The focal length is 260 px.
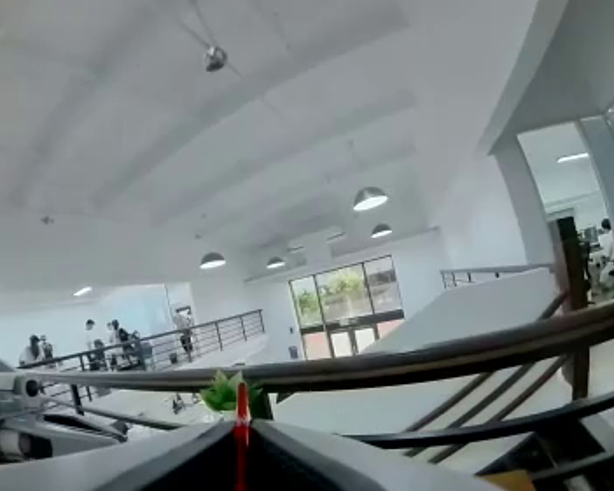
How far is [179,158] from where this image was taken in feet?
12.504

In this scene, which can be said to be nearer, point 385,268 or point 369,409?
point 369,409

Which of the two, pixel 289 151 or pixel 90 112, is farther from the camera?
pixel 289 151

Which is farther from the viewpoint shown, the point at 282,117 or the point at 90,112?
the point at 282,117

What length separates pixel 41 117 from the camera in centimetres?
197.5

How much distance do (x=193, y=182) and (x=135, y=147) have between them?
1391mm

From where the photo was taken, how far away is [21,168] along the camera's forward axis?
2.347 metres

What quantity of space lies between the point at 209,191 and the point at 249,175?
0.863 m

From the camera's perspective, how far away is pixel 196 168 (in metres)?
4.234

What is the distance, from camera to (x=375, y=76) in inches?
135.77

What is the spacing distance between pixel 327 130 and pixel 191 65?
7.961 feet

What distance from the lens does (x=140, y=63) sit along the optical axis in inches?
84.54

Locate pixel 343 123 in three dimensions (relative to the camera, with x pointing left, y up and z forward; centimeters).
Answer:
(-63.2, 197.5, 428.3)

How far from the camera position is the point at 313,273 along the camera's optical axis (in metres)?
6.963

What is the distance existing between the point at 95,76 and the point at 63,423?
128.01 inches

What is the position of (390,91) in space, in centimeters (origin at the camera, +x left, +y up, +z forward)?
(-129.2, 227.6, 381.0)

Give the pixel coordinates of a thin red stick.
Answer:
[240, 458]

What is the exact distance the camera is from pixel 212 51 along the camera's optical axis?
1.618 meters
